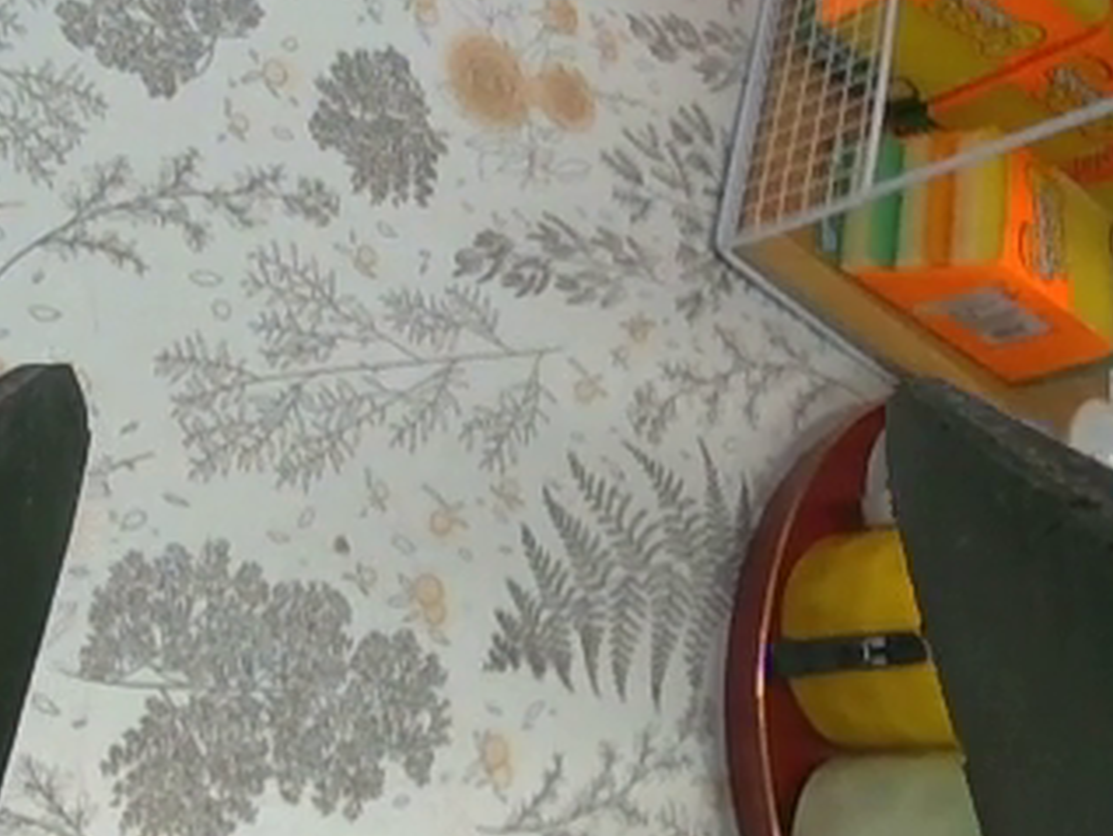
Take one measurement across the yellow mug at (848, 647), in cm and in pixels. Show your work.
Physical span ≈ 8.1 cm
Edge pixels: (819, 544), (876, 746)
Span in pixels = sqrt((876 - 819)^2 + (746 - 544)^2) = 210 px
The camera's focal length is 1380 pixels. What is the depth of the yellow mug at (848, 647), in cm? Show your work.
Depth = focal length * physical span / span in pixels = 1380 * 8.1 / 210 = 53.2 cm
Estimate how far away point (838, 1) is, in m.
0.645
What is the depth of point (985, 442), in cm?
12.1
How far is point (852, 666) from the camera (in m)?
0.505
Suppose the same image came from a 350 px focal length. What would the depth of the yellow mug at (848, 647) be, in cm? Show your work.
Depth = focal length * physical span / span in pixels = 350 * 8.1 / 210 = 13.5 cm
